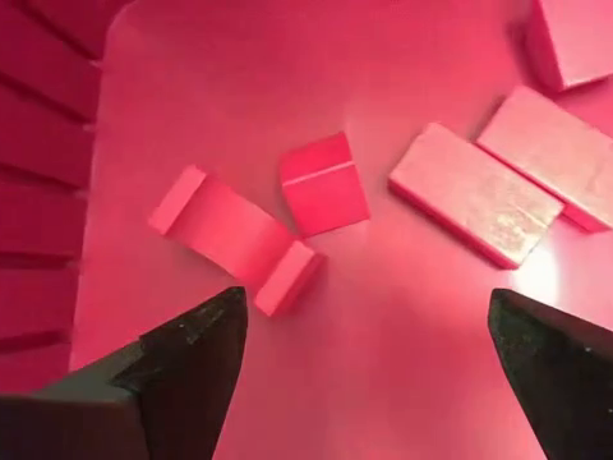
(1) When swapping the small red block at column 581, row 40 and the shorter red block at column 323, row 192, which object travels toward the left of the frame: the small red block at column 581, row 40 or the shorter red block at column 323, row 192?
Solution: The small red block.
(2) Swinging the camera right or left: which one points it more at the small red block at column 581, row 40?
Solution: Right.
